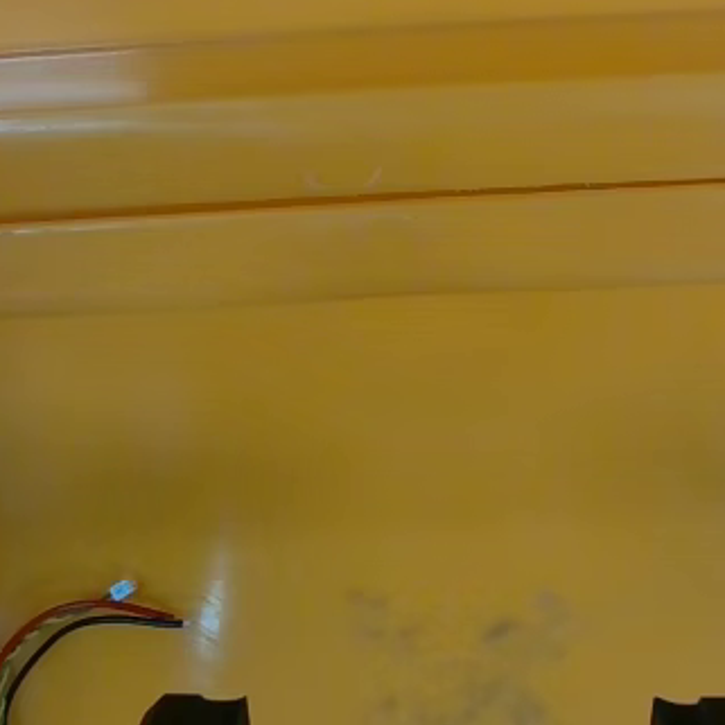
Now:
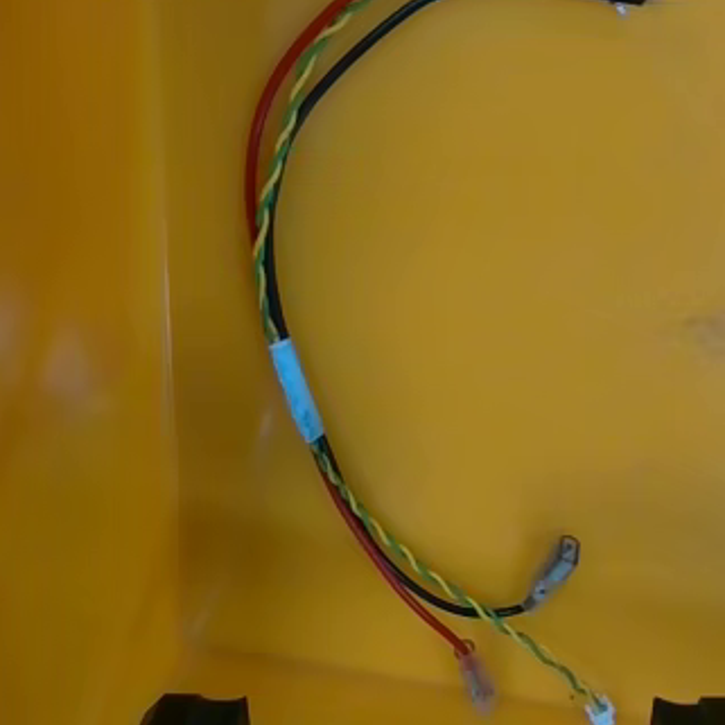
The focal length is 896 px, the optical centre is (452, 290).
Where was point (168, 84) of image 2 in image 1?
out of view
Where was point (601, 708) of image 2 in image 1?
out of view
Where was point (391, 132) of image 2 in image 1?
[67, 699]
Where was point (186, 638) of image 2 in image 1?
out of view
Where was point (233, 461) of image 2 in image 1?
out of view
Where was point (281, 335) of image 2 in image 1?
out of view
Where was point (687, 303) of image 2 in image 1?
out of view
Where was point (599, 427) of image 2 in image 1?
out of view
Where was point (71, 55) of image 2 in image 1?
out of view
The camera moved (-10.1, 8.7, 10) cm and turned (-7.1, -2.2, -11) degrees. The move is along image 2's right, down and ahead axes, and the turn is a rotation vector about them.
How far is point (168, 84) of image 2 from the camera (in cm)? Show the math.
In image 1: out of view, so can't triangulate
Estimated depth ≈ 15.6 cm
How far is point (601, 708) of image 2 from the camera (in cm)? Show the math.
In image 1: out of view, so can't triangulate
Estimated depth ≈ 20.8 cm
